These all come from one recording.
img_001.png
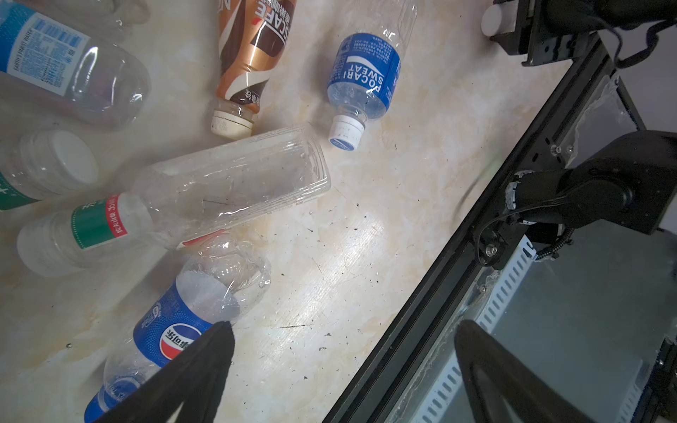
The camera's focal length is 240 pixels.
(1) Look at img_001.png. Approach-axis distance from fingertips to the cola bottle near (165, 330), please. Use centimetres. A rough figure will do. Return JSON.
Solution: {"value_cm": 5}
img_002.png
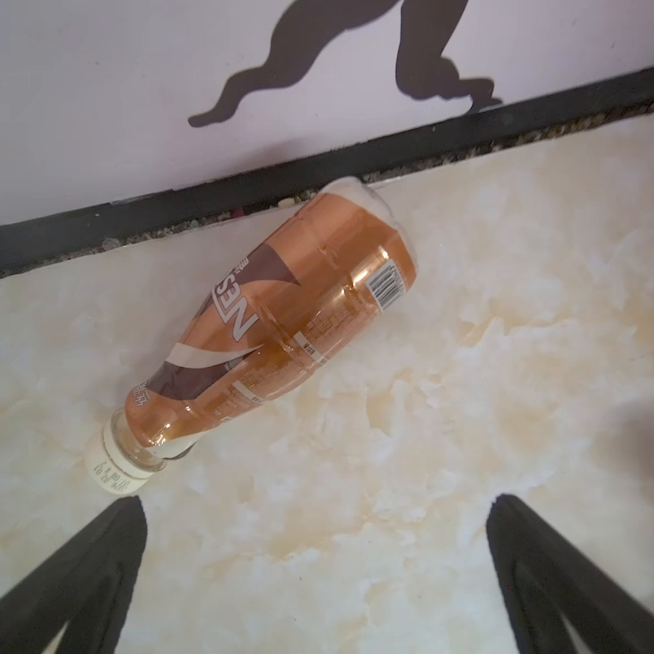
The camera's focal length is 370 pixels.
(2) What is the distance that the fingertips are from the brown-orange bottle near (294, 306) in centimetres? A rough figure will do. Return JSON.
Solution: {"value_cm": 7}
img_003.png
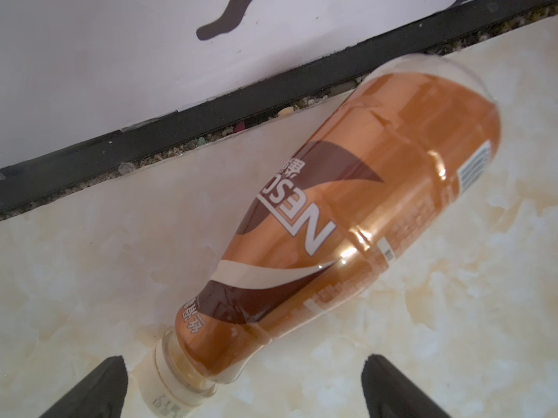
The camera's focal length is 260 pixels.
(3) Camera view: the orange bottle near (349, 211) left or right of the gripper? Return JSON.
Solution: {"value": "right"}
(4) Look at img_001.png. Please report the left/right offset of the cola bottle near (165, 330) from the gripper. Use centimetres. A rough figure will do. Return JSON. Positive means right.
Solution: {"right_cm": -12}
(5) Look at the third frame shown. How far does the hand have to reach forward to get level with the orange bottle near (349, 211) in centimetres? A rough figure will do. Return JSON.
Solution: {"value_cm": 2}
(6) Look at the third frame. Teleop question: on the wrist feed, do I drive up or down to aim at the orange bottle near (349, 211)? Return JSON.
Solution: {"value": "up"}
